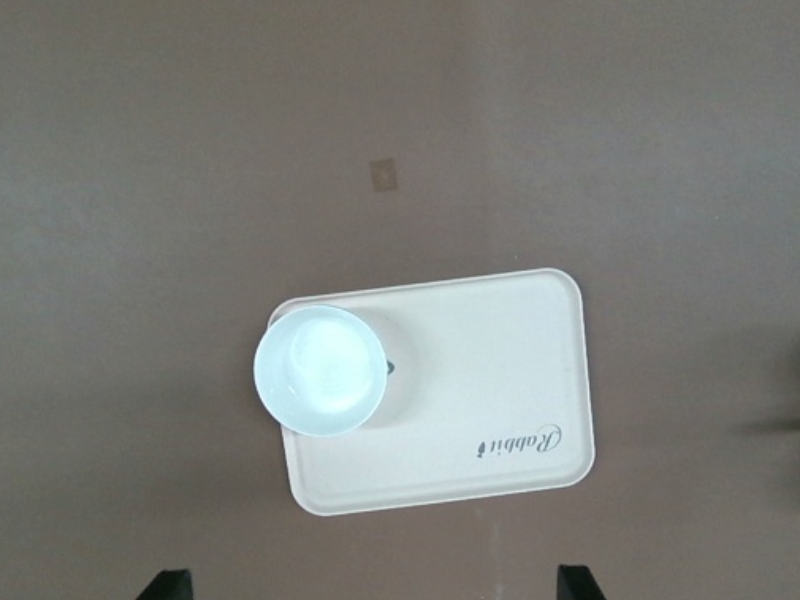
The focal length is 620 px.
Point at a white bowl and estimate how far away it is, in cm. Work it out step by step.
Position in the image: (319, 363)
Opposite edges: (255, 371), (387, 371)
Size in the image = 387 - 255 = 132 px
Actual size ≈ 11.9 cm
Depth = focal length × actual size / size in the image = 620 × 11.9 / 132 = 55.9 cm
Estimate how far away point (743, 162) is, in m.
0.590
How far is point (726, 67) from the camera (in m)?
0.579
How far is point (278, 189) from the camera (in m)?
0.586
